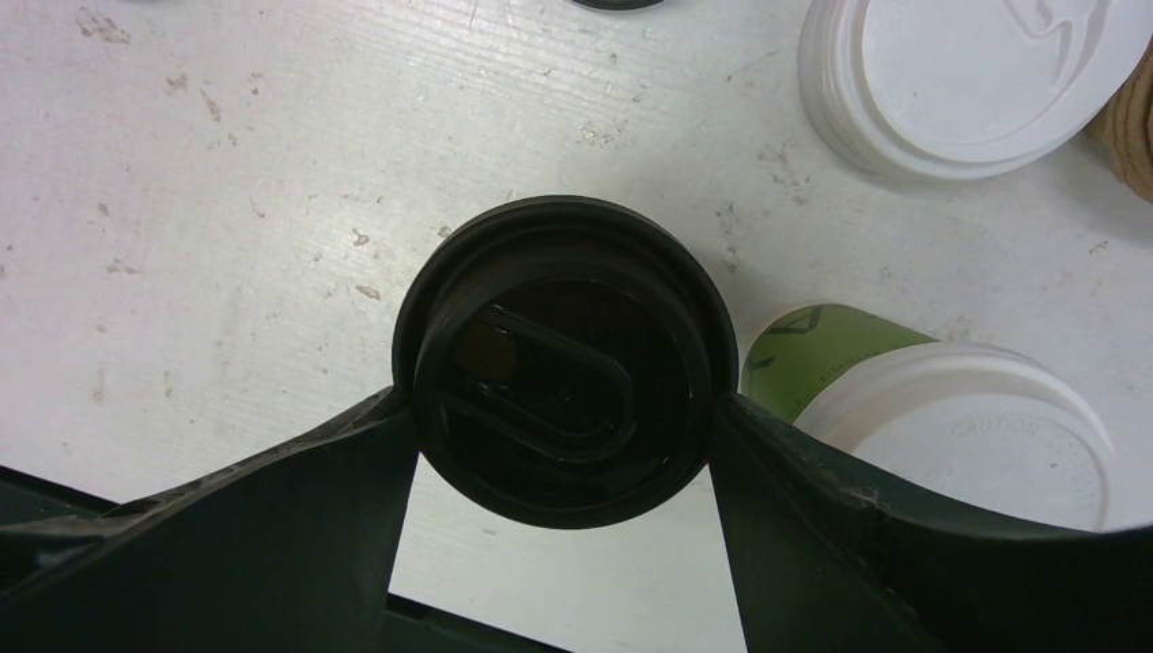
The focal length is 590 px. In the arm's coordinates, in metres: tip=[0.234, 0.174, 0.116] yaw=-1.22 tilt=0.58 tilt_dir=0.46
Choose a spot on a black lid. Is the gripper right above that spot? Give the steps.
Black lid: at (566, 347)
Going straight down, the gripper lands at: (560, 397)
Error right in the image ≈ 0.002 m
Error up in the image ≈ 0.018 m
Image right, in the arm's axes = (cos(yaw), sin(yaw)) = (cos(-1.22), sin(-1.22)) = (0.344, -0.939)
Image up, in the arm's axes = (-sin(yaw), cos(yaw)) = (0.939, 0.344)
Move = error right × image right + error up × image up = 0.002 × (0.344, -0.939) + 0.018 × (0.939, 0.344) = (0.018, 0.004) m
New position = tip + move = (0.234, 0.174) + (0.018, 0.004) = (0.252, 0.178) m
Length of the move = √(0.018² + 0.004²) = 0.018 m
Lined up (within 0.02 m)? 0.018 < 0.02, so yes
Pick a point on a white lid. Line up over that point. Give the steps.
White lid: at (959, 415)
Going straight down, the gripper lands at: (560, 397)
Error right in the image ≈ 0.096 m
Error up in the image ≈ 0.001 m
Image right, in the arm's axes = (cos(yaw), sin(yaw)) = (cos(-1.22), sin(-1.22)) = (0.344, -0.939)
Image up, in the arm's axes = (-sin(yaw), cos(yaw)) = (0.939, 0.344)
Move = error right × image right + error up × image up = 0.096 × (0.344, -0.939) + 0.001 × (0.939, 0.344) = (0.034, -0.090) m
New position = tip + move = (0.234, 0.174) + (0.034, -0.090) = (0.268, 0.084) m
Length of the move = √(0.034² + (-0.090)²) = 0.096 m
Lined up before moving (within 0.02 m)? 0.096 ≥ 0.02, so no
